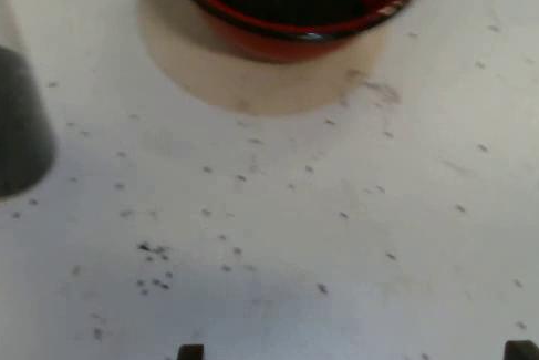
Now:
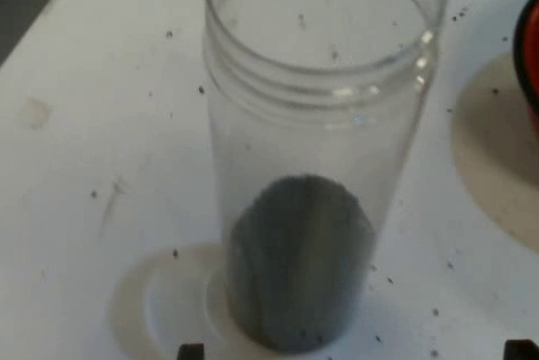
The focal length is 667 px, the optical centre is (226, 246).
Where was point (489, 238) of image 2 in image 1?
[166, 92]
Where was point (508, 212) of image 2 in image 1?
[182, 70]
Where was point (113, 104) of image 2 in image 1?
out of view
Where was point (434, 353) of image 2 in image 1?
[118, 185]
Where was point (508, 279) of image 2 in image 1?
[179, 123]
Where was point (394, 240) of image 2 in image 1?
[89, 101]
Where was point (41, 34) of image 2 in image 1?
out of view
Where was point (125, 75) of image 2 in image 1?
out of view
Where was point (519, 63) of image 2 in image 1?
out of view
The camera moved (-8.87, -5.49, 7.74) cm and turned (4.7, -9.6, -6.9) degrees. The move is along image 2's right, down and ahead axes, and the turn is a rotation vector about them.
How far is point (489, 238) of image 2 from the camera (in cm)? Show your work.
In image 1: (166, 92)
Lens distortion: small
Corrected for the turn = (166, 92) rotated by (-4.7, 9.6, 6.9) degrees = (293, 149)
Parallax in x = 293 - 489 = -196 px
Pixels from centre = 293 - 226 = 67 px
Depth = (focal length * move right - pixels from centre * move ahead) / parallax = (667 * (-8.87) - 67 * 7.74) / (-196) = (-5916.29 - 518.58) / (-196) = -6434.87 / (-196) = 32.8 cm
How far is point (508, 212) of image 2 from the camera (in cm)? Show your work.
In image 1: (182, 70)
Lens distortion: small
Corrected for the turn = (182, 70) rotated by (-4.7, 9.6, 6.9) degrees = (312, 129)
Parallax in x = 312 - 508 = -196 px
Pixels from centre = 312 - 226 = 86 px
Depth = (focal length * move right - pixels from centre * move ahead) / parallax = (667 * (-8.87) - 86 * 7.74) / (-196) = (-5916.29 - 665.64) / (-196) = -6581.93 / (-196) = 33.6 cm
